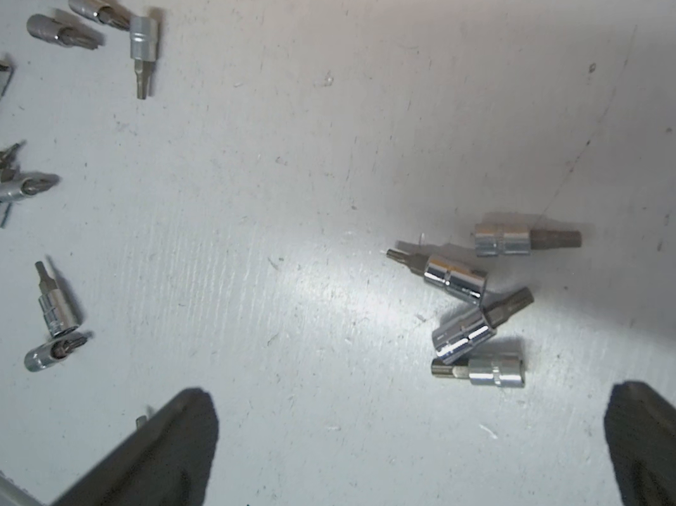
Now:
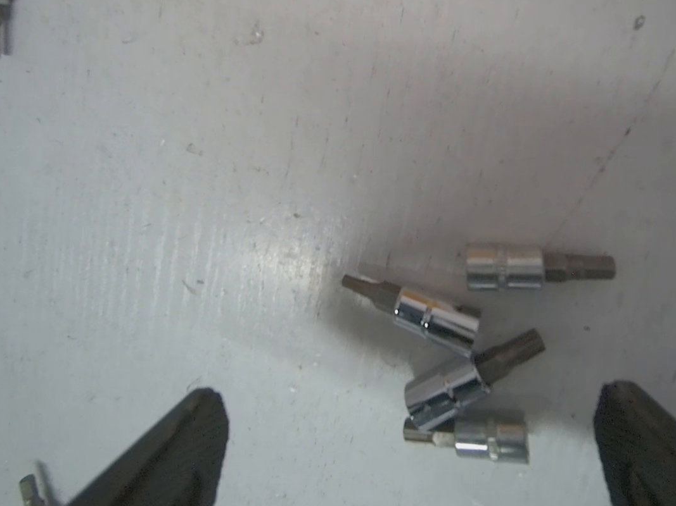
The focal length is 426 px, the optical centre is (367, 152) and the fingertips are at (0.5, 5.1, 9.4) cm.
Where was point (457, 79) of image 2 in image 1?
[468, 108]
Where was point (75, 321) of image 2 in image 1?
[185, 292]
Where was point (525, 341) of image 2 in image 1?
[519, 297]
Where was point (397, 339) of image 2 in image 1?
[426, 296]
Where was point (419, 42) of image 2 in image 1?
[442, 83]
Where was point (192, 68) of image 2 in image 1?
[282, 103]
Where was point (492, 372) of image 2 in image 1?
[496, 318]
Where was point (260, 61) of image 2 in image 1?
[330, 97]
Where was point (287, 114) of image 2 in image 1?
[349, 134]
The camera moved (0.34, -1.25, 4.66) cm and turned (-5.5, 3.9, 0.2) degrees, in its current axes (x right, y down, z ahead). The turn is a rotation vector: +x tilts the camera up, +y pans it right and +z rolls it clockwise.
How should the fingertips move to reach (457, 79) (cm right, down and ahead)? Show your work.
Same point in image 1: (468, 108)
Lens distortion: small
Without the rotation = (468, 108) rotated by (5.5, -3.9, -0.2) degrees = (439, 67)
Parallax in x = 439 - 457 = -18 px
Pixels from centre = 439 - 367 = 72 px
Depth = (focal length * move right - pixels from centre * move ahead) / parallax = (426 * 0.34 - 72 * 4.66) / (-18) = (144.84 - 335.52) / (-18) = -190.68 / (-18) = 10.6 cm
Right of the camera = (x - centre x) * depth / focal length = (457 - 367) * 10.6 / 426 = 2.2 cm
Down from the camera = (y - centre y) * depth / focal length = (79 - 152) * 10.6 / 426 = -1.8 cm
From the fingertips = (right, down, depth) - fingertips = (2.2, -1.8, 10.6) - (0.5, 5.1, 9.4) = (1.7, -6.9, 1.2) cm
Is that point where the fingertips would close? no
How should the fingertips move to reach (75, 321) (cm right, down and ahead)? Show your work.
Same point in image 1: (185, 292)
Lens distortion: small
Without the rotation = (185, 292) rotated by (5.5, -3.9, -0.2) degrees = (156, 252)
Parallax in x = 156 - 75 = 81 px
Pixels from centre = 156 - 367 = -211 px
Depth = (focal length * move right - pixels from centre * move ahead) / parallax = (426 * 0.34 - (-211) * 4.66) / 81 = (144.84 - (-983.26)) / 81 = 1128.1 / 81 = 13.9 cm
Right of the camera ~ -9.6 cm
Down from the camera ~ 5.2 cm
From the fingertips = (right, down, depth) - fingertips = (-9.6, 5.2, 13.9) - (0.5, 5.1, 9.4) = (-10.1, 0.1, 4.5) cm
Is that point where the fingertips would close? no
